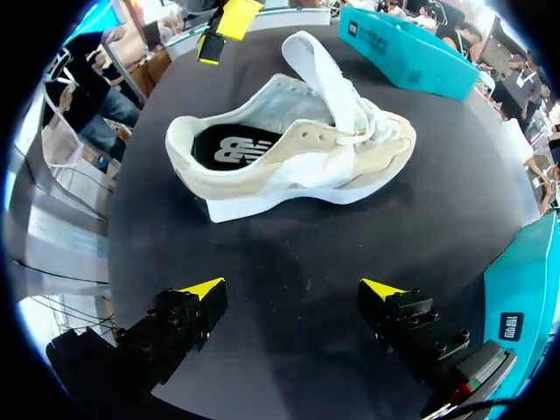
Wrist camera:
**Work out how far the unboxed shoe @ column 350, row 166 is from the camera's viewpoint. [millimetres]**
163mm

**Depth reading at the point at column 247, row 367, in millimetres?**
160mm

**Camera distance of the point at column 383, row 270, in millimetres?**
188mm

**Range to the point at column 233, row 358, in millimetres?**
164mm

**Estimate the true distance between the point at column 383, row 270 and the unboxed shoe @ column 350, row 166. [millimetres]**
124mm

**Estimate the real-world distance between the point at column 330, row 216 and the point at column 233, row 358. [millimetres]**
212mm

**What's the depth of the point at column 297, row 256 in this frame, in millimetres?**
199mm

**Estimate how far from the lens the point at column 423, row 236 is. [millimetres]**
196mm

